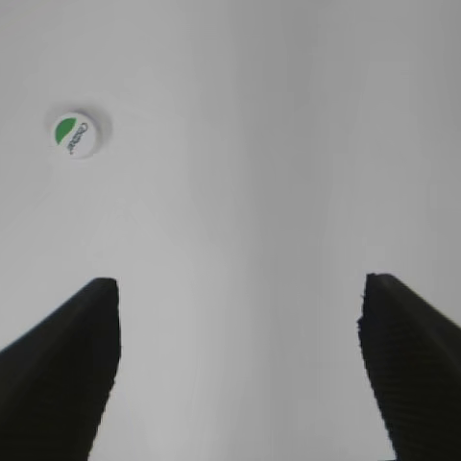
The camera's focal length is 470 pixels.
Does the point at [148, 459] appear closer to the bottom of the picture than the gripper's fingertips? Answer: yes
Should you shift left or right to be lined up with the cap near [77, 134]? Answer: left
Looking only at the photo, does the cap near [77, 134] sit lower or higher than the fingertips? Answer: higher
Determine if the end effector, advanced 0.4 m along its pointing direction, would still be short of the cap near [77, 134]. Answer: no
